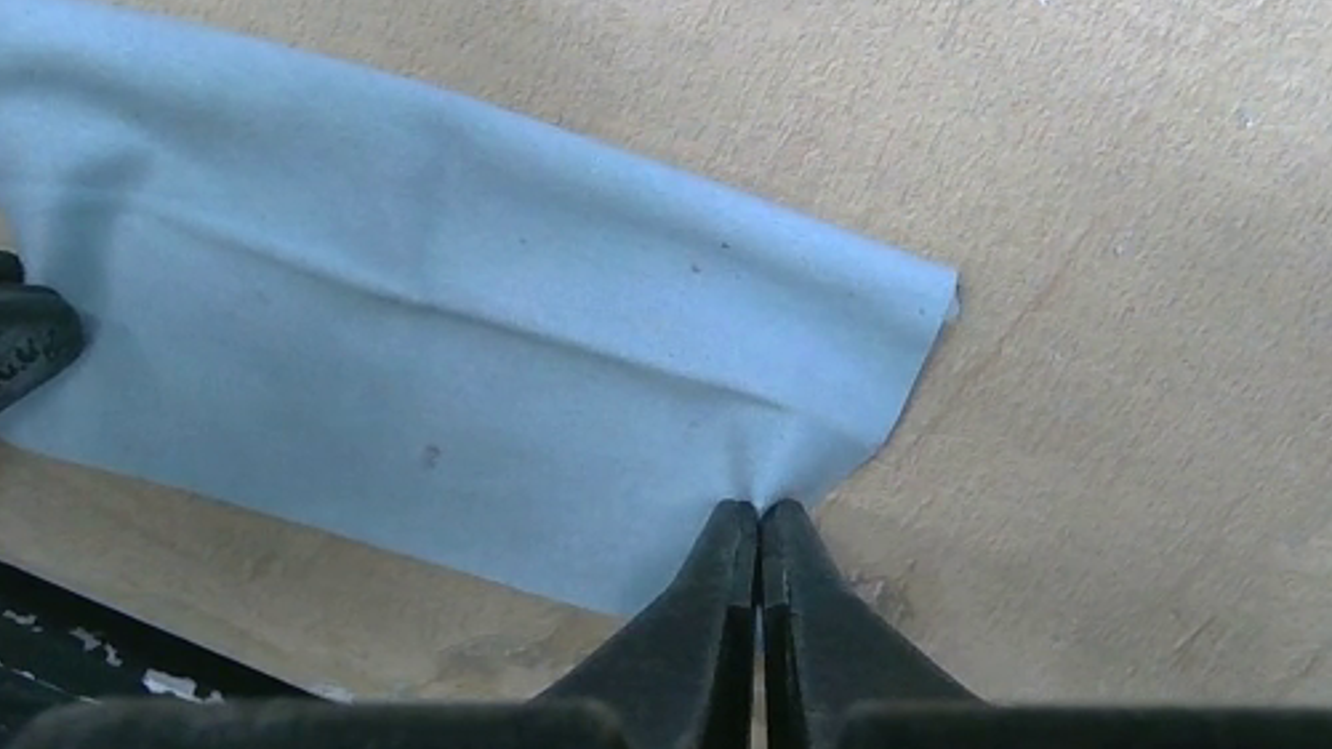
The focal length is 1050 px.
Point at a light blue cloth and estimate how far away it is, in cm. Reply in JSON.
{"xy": [406, 318], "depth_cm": 14.8}
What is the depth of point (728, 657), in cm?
9.2
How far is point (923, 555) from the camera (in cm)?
15.3
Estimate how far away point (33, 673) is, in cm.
16.3
